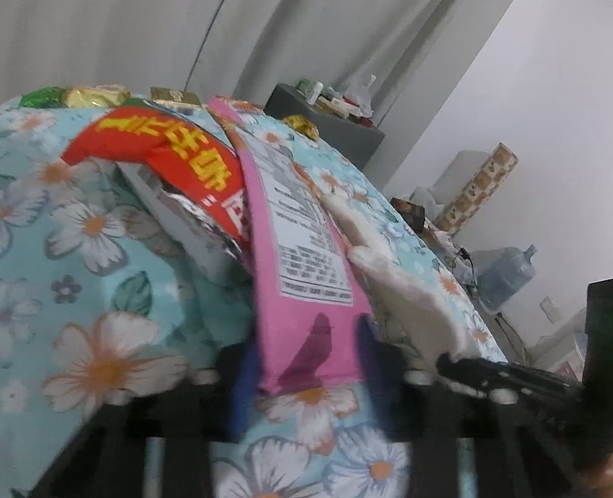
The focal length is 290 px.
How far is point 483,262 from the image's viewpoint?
5.424 ft

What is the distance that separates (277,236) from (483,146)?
2019 millimetres

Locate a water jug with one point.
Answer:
(508, 271)

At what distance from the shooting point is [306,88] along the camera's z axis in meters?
1.175

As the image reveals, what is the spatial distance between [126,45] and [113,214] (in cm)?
89.2

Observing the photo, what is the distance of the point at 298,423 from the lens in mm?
130

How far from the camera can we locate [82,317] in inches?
4.39

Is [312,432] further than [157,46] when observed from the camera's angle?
No

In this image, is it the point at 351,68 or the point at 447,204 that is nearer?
the point at 351,68

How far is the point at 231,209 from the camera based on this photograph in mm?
122

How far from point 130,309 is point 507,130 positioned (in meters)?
2.089

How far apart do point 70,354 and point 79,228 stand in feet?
0.282

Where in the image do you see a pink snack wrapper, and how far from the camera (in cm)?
[291,238], 12.8 cm

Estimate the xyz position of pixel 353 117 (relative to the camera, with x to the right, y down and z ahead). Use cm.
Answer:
(22.3, -62.7, 127.4)

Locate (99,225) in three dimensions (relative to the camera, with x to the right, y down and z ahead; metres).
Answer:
(-0.136, -0.016, 0.154)

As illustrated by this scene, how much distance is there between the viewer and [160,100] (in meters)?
0.307

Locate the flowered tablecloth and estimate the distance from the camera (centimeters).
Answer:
[85,314], 11.4 centimeters

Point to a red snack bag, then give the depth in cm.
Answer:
(165,148), 11.0 cm

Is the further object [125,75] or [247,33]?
[247,33]

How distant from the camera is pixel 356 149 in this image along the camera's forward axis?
1.380 meters

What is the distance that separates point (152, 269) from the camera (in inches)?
6.14
